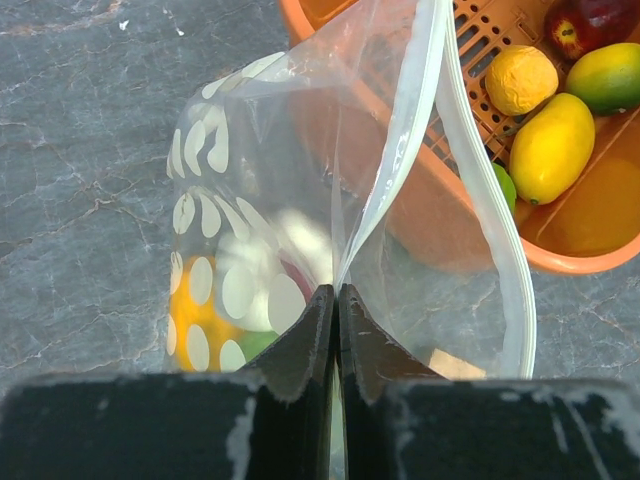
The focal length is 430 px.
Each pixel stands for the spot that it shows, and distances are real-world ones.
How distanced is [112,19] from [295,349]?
0.407 meters

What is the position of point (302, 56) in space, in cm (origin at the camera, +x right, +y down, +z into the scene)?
(-0.7, -7.6, 17.8)

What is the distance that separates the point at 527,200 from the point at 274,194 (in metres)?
0.268

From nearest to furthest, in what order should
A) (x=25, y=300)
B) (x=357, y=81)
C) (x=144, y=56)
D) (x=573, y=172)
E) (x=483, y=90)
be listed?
1. (x=357, y=81)
2. (x=25, y=300)
3. (x=573, y=172)
4. (x=144, y=56)
5. (x=483, y=90)

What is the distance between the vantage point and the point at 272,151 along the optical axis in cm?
18.5

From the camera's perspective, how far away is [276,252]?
18.0cm

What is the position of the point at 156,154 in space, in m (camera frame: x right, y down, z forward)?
(-0.137, -0.072, 0.369)

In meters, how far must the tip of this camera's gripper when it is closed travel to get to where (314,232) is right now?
0.028

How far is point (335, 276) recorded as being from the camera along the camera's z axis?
13.7 cm

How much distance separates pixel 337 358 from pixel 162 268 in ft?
0.913

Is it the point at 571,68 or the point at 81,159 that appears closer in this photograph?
the point at 81,159

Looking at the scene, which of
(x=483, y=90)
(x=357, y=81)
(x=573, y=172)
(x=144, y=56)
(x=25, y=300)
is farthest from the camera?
(x=483, y=90)

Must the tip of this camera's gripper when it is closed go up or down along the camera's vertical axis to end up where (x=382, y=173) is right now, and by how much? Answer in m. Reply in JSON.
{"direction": "up", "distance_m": 0.040}

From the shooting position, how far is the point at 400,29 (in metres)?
0.146

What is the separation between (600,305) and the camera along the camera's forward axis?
1.349 feet

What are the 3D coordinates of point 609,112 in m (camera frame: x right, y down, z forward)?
(0.273, -0.120, 0.391)

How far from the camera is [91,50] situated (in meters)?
0.377

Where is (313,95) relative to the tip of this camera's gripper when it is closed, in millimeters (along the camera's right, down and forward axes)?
(-8, -76, 23)

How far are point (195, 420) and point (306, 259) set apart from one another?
0.135 metres

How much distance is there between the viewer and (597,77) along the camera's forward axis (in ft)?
1.221

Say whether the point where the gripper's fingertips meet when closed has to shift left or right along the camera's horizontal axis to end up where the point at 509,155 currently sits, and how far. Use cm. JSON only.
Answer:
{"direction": "right", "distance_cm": 17.3}

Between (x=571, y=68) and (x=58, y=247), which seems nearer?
(x=58, y=247)

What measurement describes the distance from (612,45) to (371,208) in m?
0.382

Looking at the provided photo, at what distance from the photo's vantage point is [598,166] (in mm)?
357

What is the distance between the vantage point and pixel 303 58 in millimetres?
178

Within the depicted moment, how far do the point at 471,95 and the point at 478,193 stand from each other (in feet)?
0.991

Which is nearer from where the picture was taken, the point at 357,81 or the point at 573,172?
the point at 357,81
